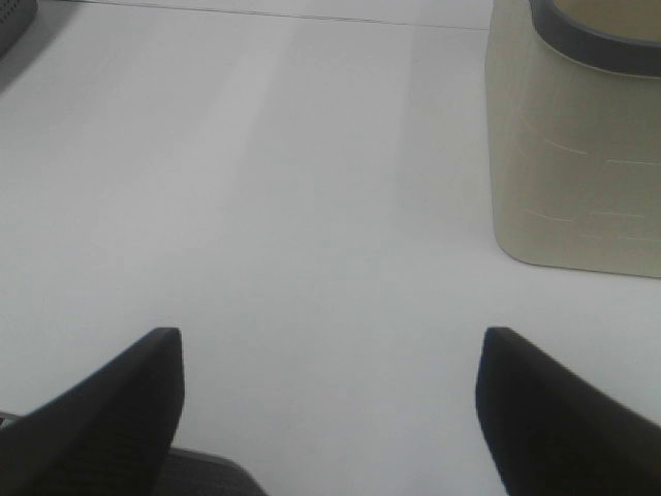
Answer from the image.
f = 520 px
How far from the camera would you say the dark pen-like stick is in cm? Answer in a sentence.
No dark pen-like stick in view, so I can't say.
Which of the spot at column 50, row 236 and the spot at column 659, row 101 is at the front, depth-wise? Answer in a sentence.
Checking the spot at column 50, row 236 against the spot at column 659, row 101, the one with less depth is the spot at column 659, row 101.
is there a beige basket here
Return a boolean.
true
the depth at the spot at column 244, row 113 in cm? Answer in a sentence.
In camera coordinates, the spot at column 244, row 113 has a depth of 57.3 cm.
